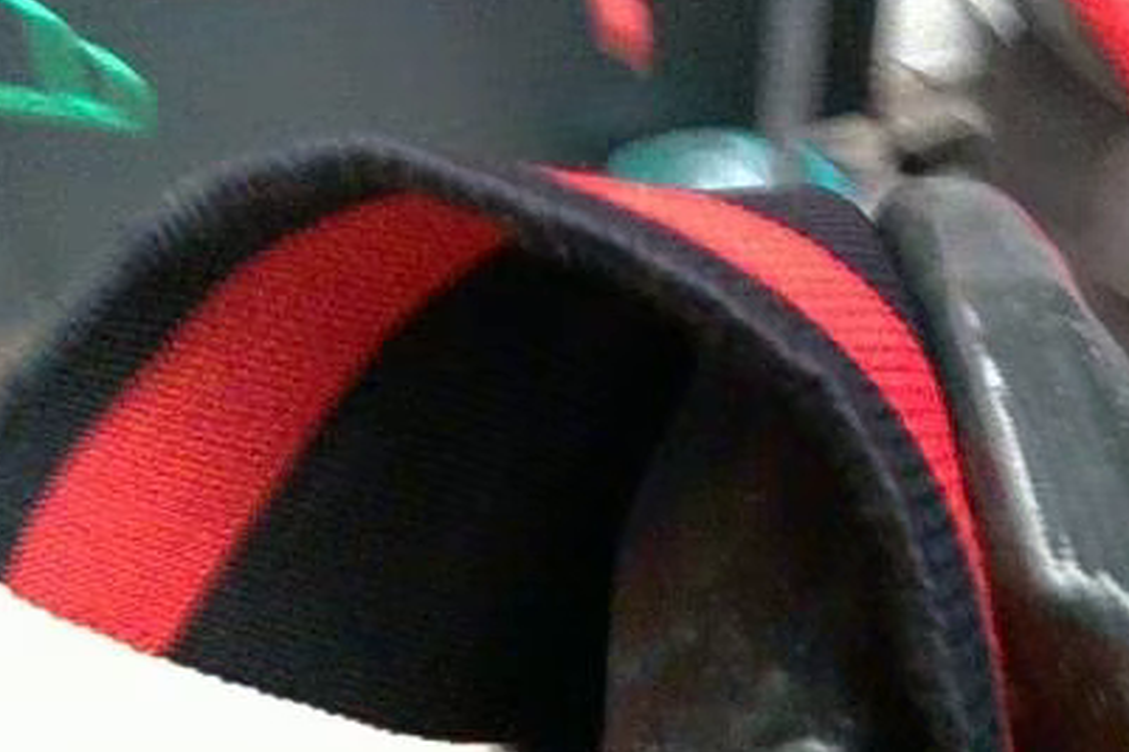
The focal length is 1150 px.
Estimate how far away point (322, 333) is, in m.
0.07
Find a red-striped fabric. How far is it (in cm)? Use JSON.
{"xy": [130, 533], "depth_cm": 7.1}
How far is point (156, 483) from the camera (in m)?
0.07
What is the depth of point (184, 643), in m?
0.07
